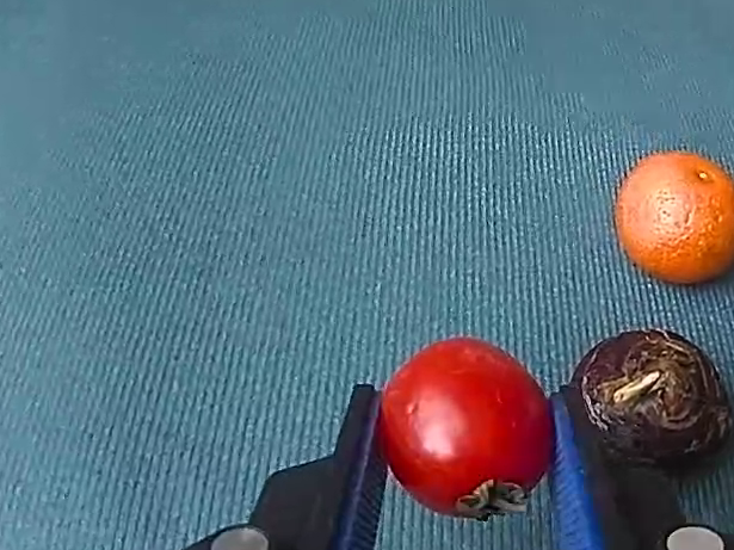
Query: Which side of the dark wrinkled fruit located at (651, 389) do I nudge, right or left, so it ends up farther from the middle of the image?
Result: left
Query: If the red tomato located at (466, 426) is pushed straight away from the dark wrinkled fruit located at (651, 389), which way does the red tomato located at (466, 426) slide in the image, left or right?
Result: left
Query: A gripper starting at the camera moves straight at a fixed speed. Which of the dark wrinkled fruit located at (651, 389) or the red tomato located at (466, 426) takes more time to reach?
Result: the dark wrinkled fruit
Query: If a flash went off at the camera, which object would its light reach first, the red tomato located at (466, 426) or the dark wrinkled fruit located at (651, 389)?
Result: the red tomato
